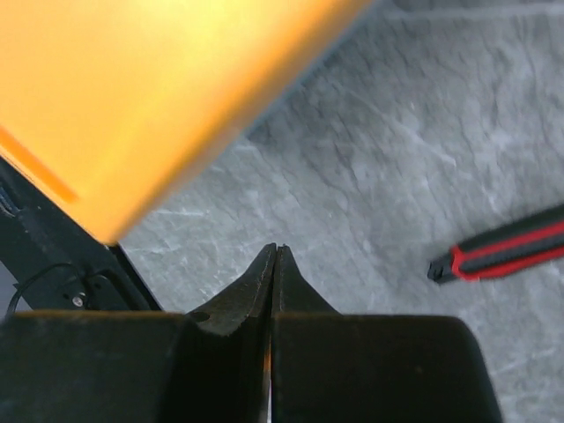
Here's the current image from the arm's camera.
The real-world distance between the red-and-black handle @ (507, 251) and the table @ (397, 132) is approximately 11 cm.
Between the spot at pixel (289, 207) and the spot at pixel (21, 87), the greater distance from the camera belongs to the spot at pixel (289, 207).
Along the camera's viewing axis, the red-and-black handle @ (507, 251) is 22 cm out.
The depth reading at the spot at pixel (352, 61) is 21 cm.
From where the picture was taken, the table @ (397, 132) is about 22 cm away.
